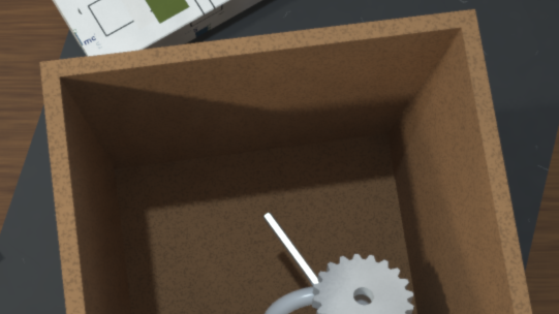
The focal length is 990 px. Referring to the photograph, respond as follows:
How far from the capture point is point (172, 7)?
0.643m

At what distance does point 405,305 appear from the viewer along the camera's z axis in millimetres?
532

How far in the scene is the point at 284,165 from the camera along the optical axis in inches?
25.99

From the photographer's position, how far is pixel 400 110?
0.604 m

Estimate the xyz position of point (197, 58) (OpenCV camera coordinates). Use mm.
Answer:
(-37, -44, 447)

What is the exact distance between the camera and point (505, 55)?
0.687m

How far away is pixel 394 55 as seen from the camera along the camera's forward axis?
1.591 ft

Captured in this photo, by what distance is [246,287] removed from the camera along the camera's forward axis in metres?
0.642

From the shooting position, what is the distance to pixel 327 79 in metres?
0.510

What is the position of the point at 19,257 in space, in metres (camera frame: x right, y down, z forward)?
(-0.169, 0.066, 0.642)

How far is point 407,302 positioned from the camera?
0.533 meters
